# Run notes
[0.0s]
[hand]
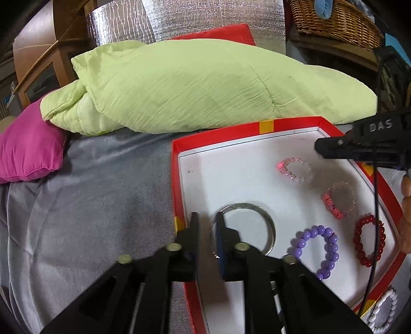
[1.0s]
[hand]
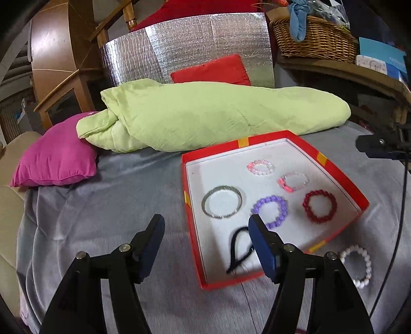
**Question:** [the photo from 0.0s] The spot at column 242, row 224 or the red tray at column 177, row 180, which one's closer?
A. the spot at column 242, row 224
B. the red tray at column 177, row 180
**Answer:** A. the spot at column 242, row 224

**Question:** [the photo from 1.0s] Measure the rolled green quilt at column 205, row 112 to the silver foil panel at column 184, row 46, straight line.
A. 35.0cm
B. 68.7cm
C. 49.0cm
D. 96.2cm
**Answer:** B. 68.7cm

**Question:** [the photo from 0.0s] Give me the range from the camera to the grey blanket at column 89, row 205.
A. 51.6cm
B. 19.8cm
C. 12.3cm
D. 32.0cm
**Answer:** B. 19.8cm

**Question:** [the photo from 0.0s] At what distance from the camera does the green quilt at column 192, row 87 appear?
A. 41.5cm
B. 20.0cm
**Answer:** B. 20.0cm

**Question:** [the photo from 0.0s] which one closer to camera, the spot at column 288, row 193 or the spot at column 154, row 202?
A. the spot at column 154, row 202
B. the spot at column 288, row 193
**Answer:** B. the spot at column 288, row 193

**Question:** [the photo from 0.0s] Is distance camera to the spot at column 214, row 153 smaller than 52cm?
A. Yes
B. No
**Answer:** A. Yes

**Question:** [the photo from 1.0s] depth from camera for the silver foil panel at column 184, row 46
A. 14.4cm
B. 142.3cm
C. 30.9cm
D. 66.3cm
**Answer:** D. 66.3cm

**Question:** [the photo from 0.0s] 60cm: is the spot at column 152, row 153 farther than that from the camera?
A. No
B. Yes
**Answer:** A. No

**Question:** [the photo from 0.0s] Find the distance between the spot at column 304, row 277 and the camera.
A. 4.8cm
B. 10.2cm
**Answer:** A. 4.8cm

